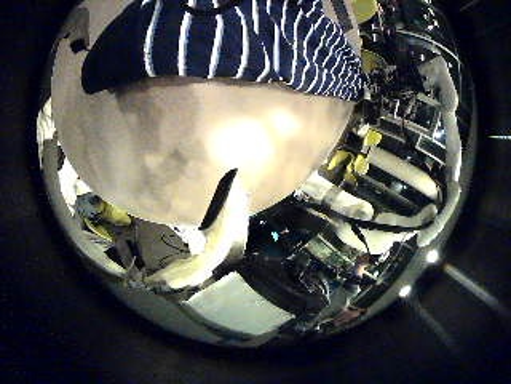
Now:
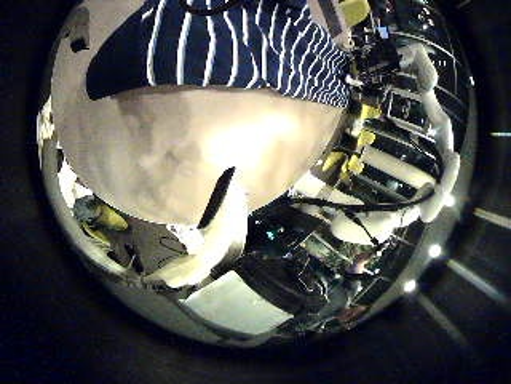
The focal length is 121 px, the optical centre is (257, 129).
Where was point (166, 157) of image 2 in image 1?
[169, 155]
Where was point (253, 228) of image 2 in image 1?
[257, 228]
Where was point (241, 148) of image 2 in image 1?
[249, 146]
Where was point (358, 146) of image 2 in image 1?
[364, 146]
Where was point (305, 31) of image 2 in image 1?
[318, 23]
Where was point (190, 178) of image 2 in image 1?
[194, 177]
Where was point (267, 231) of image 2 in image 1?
[272, 231]
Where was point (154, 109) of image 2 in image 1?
[155, 103]
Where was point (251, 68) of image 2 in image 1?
[262, 58]
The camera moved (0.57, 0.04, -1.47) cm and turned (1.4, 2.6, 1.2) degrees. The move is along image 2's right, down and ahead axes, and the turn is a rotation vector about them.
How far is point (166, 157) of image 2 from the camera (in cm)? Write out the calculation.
In image 1: (169, 155)
Lens distortion: too large to triangulate
Estimated depth ≈ 14.5 cm
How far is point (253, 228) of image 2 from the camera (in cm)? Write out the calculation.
In image 1: (257, 228)
Lens distortion: too large to triangulate
Estimated depth ≈ 39.5 cm
